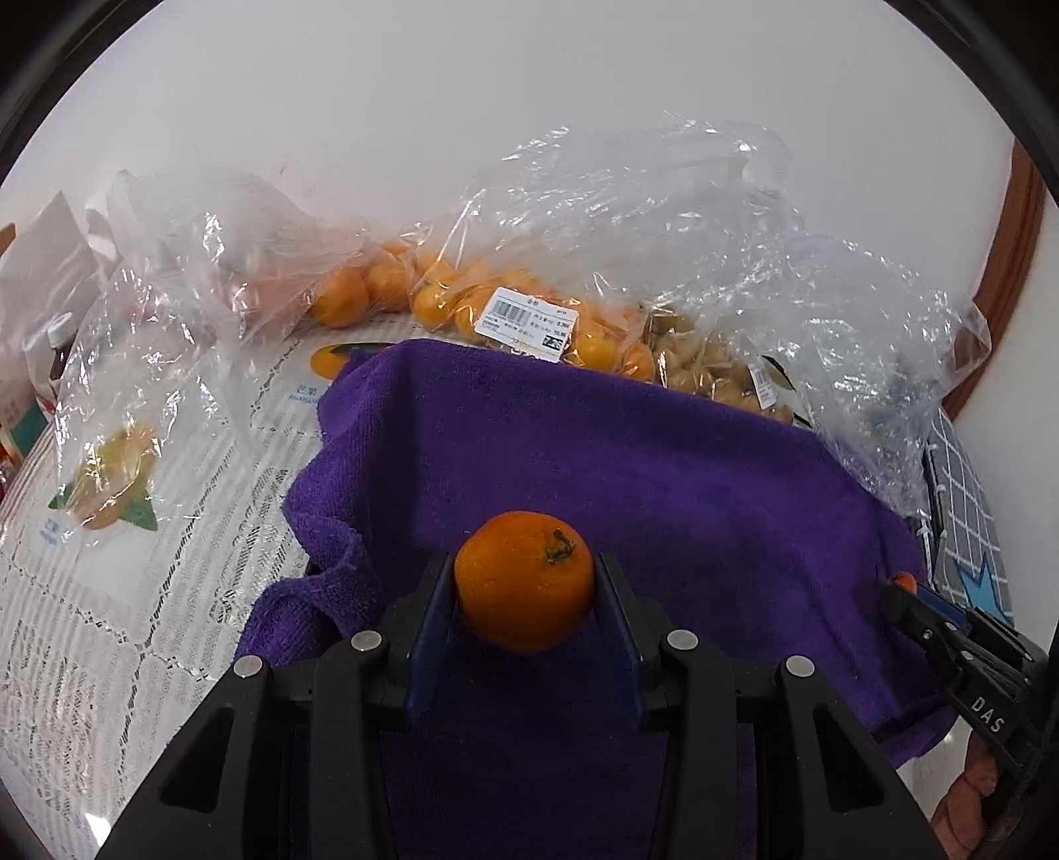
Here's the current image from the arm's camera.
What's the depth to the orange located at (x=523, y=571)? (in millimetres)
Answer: Approximately 104 millimetres.
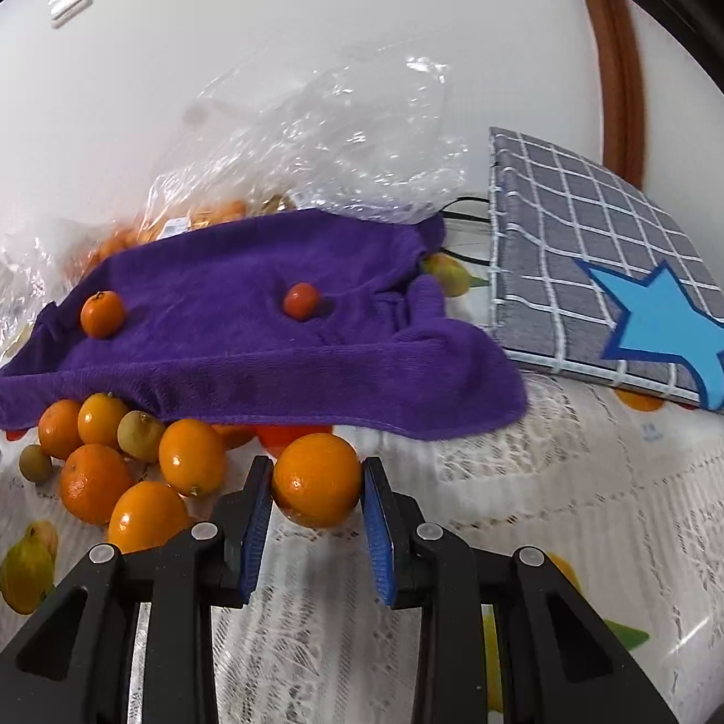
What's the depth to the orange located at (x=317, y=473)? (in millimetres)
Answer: Approximately 102 millimetres.
